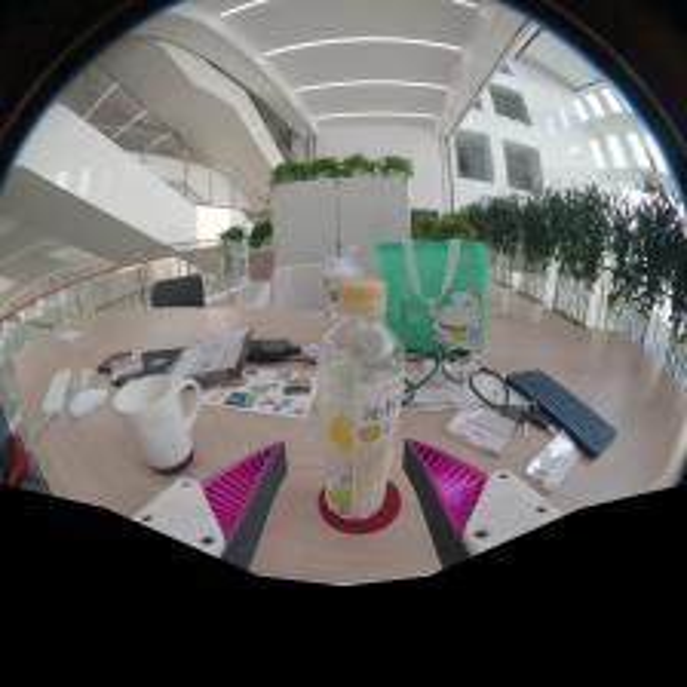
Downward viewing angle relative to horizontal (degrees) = 22 deg
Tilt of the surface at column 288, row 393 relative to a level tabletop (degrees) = 2 deg
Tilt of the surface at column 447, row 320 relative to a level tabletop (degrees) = 85 deg
